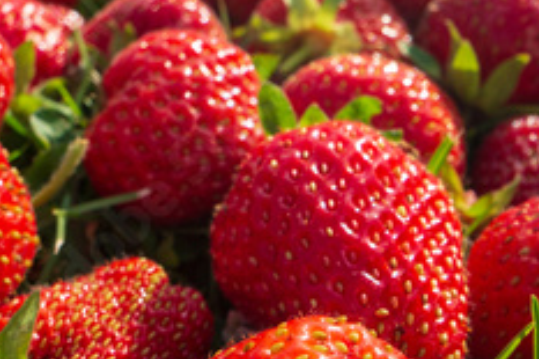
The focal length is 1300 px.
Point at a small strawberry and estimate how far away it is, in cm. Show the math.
Position in the image: (345, 242)
Edge pixels: (237, 172), (466, 318)
Size in the image = √((466 − 237)² + (318 − 172)²) = 272 px
Physical size ≈ 3.4 cm
Distance from the camera = focal length × physical size ÷ size in the image = 1300 × 3.4 ÷ 272 = 16.2 cm
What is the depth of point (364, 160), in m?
0.164
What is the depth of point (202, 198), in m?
0.188
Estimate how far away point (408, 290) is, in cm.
15.7
